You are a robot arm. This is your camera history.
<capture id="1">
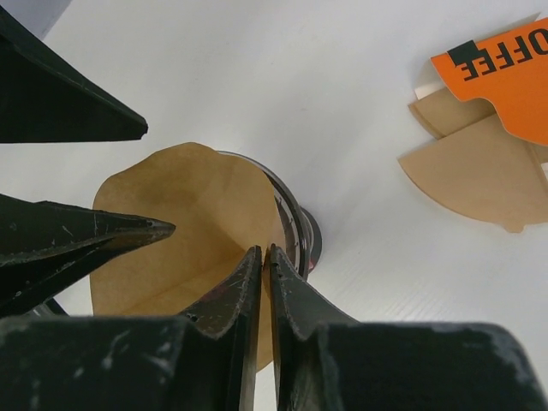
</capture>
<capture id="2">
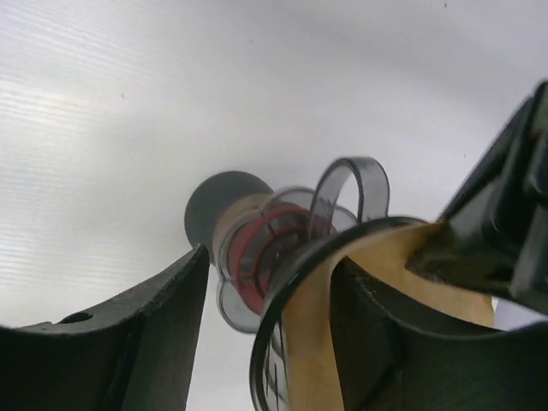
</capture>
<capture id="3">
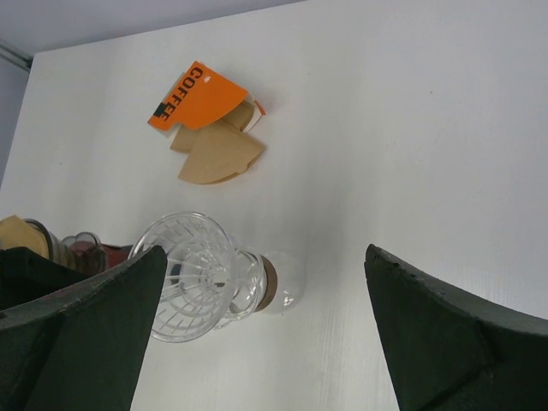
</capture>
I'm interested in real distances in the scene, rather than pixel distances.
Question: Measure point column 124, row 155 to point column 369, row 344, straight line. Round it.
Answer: That's roughly 20 inches.

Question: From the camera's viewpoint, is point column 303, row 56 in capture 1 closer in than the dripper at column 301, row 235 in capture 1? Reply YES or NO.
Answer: NO

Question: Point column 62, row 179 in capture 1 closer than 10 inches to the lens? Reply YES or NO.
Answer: NO

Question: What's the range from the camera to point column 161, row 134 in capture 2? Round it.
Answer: It's roughly 11 inches from the lens.

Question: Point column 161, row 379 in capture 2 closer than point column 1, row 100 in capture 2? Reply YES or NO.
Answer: YES

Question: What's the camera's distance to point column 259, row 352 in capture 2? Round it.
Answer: Looks like 5 inches.

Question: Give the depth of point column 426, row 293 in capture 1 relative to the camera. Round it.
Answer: Estimated at 13 inches.

